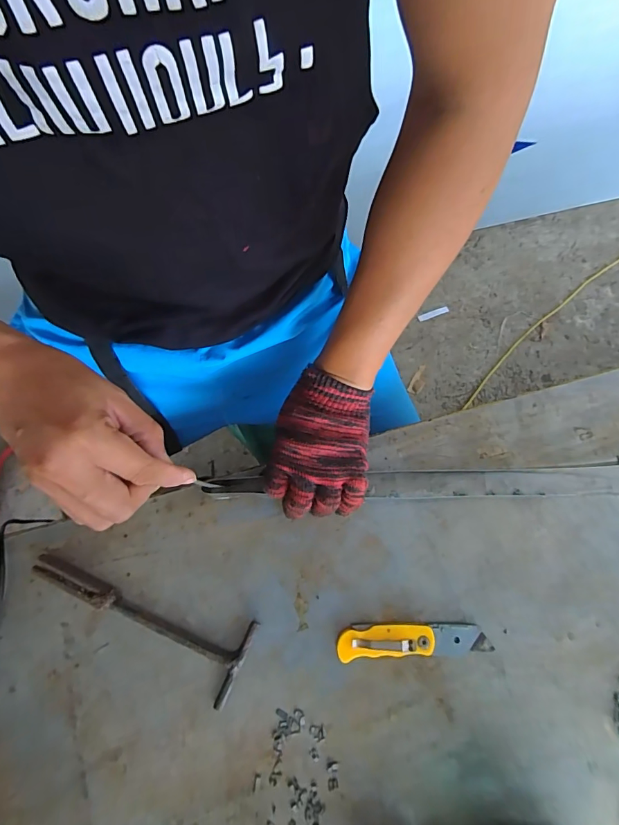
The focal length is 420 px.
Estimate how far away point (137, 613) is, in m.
0.40
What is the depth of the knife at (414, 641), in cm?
39.6
